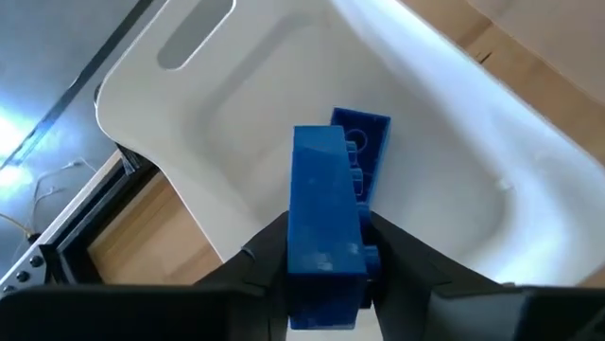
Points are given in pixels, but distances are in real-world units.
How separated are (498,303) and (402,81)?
0.159m

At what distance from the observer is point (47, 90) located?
168.5cm

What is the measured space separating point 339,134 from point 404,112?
0.085 meters

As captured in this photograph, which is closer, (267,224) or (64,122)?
(267,224)

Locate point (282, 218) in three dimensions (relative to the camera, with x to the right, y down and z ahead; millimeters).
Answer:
(-7, 14, 97)

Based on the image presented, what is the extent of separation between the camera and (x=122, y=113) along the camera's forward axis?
0.549 feet

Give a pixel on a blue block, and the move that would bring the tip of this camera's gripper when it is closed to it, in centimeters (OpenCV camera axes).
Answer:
[320, 209], offset (-0.5, -0.9, -2.1)

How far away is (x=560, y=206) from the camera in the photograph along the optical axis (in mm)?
127

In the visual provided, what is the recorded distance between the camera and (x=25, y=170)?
1.719 meters

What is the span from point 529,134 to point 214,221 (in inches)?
5.86

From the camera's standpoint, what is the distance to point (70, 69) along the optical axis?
163.4cm

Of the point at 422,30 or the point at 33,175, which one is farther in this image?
the point at 33,175

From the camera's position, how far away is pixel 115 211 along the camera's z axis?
0.823 feet

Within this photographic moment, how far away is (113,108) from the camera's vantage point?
0.163 m

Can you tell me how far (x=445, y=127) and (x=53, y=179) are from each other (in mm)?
2052

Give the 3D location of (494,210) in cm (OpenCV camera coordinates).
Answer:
(10.3, 2.0, 16.4)

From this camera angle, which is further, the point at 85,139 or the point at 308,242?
the point at 85,139

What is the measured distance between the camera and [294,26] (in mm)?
210
